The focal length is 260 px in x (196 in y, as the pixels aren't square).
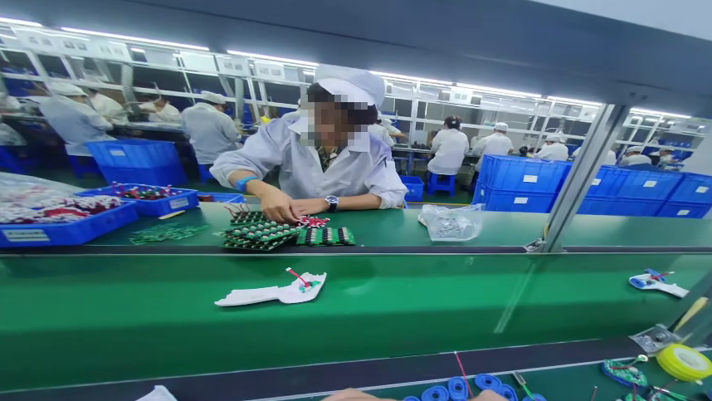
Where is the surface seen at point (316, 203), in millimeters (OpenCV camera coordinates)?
(-110, 14, 864)

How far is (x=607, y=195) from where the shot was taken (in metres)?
1.683

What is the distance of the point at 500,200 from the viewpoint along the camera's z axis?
176.7 centimetres

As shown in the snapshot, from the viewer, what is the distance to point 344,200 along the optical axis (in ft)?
3.056

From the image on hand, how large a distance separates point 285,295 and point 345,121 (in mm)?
624

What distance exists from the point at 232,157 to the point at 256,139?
0.369 ft

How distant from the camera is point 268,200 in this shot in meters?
0.777

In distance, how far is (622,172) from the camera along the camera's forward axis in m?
1.605

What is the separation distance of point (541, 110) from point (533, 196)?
2.875 m

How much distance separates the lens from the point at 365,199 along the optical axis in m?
0.930

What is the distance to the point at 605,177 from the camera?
65.41 inches

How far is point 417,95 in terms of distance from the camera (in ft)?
11.762

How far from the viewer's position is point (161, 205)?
873 mm

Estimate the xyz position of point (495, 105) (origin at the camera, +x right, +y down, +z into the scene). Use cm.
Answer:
(213.1, -197.7, 387.8)

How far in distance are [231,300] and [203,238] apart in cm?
30.9

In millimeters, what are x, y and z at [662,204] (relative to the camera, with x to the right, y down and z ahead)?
(2791, -13, 1709)
